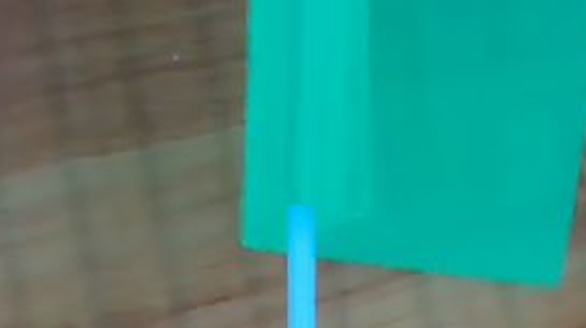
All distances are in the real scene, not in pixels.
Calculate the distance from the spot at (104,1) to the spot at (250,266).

approx. 15.3 centimeters

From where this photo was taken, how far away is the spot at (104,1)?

approx. 49.5 centimeters

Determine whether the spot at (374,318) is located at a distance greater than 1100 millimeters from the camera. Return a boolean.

false

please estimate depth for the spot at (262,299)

approx. 48.1 centimeters

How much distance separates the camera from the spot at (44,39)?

approx. 49.7 centimeters

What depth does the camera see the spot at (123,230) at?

approx. 48.9 centimeters

